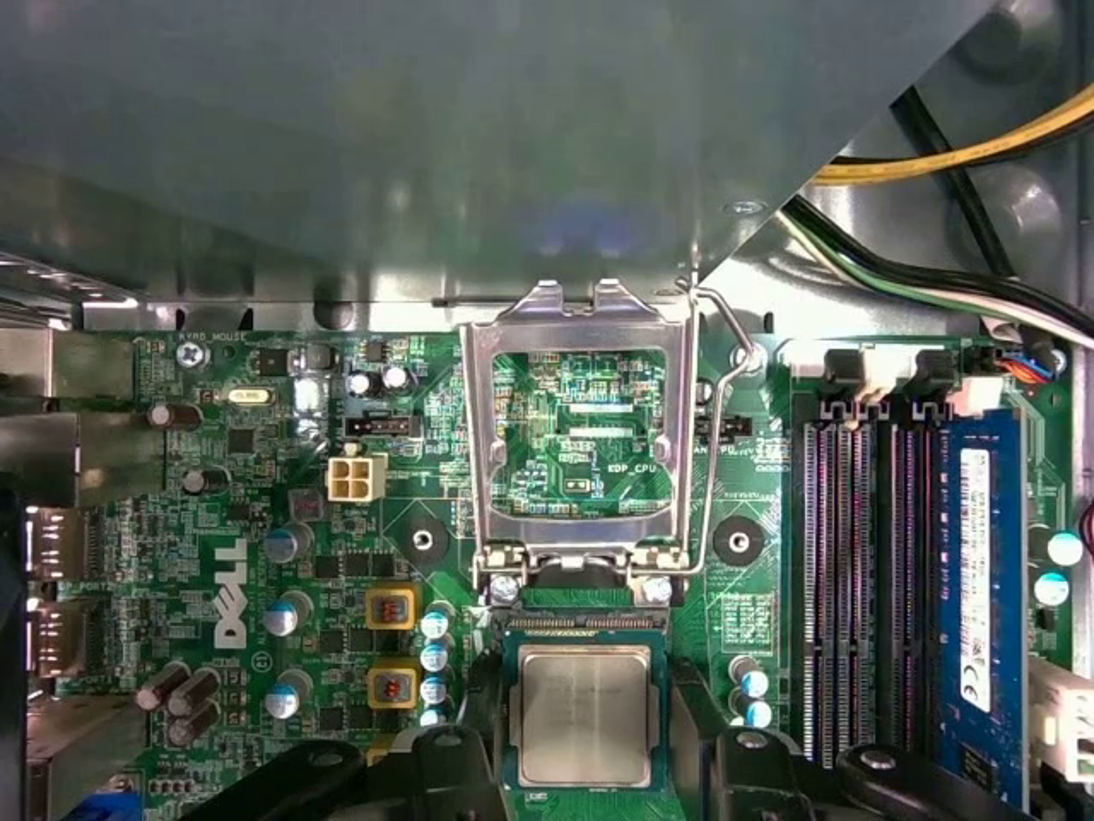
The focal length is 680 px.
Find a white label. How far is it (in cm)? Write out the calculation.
Location: (975, 460)
Opposite edges: (976, 450), (976, 705)
Apparent size = 705 - 450 = 255 px
Real size ≈ 5.3 cm
Depth = focal length × real size / apparent size = 680 × 5.3 / 255 = 14.1 cm
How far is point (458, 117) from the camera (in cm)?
6.8
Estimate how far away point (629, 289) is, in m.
0.15
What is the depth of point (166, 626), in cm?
16.3
